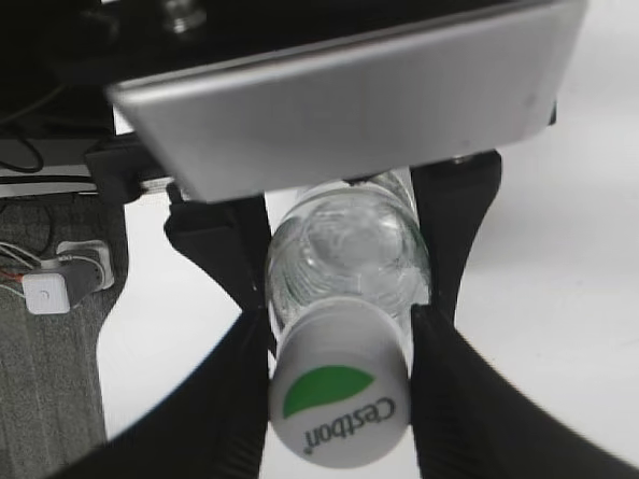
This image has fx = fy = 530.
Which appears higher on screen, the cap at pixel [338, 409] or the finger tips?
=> the finger tips
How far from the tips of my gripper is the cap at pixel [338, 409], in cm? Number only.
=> 1.8
